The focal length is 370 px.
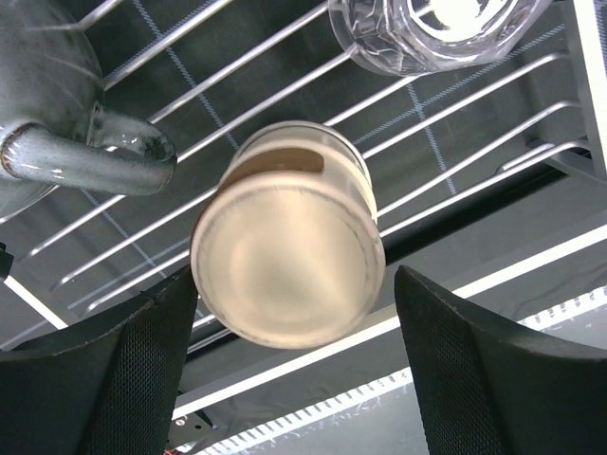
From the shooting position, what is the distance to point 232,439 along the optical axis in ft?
1.210

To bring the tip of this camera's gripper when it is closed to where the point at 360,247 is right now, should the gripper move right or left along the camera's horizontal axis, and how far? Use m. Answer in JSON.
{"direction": "right", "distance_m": 0.021}

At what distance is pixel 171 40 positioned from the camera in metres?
0.203

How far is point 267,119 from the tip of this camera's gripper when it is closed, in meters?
0.115

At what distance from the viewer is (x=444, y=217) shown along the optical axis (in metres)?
0.262

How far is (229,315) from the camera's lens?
12.9cm

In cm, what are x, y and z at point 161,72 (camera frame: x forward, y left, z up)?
(21.1, 8.1, 9.0)

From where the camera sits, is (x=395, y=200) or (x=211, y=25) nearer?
(x=211, y=25)

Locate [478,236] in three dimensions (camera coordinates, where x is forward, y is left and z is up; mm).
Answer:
(265, -124, -5)

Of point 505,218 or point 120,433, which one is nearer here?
point 120,433

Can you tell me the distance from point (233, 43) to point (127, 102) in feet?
0.239

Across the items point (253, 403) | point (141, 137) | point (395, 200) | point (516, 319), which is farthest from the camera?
point (253, 403)

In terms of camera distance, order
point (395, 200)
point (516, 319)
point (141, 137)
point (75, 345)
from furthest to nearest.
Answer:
point (516, 319), point (395, 200), point (141, 137), point (75, 345)

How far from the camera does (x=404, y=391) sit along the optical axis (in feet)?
1.110

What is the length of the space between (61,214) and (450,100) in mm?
266

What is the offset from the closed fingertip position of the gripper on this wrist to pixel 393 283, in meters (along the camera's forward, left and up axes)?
(0.136, -0.071, -0.023)

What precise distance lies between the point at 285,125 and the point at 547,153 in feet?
0.489

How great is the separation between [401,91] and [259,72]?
0.084 metres

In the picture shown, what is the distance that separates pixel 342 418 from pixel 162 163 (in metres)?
0.310

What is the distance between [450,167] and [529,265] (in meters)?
0.096

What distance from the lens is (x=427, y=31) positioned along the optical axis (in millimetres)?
106

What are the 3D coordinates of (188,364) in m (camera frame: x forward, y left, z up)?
(0.323, 0.101, -0.118)

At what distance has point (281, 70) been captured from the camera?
21.2 cm

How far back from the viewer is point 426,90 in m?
0.218

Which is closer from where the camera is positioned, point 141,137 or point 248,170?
point 248,170

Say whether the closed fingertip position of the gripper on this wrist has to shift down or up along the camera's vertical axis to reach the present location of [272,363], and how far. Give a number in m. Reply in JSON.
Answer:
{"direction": "down", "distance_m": 0.052}

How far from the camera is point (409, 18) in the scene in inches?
4.10
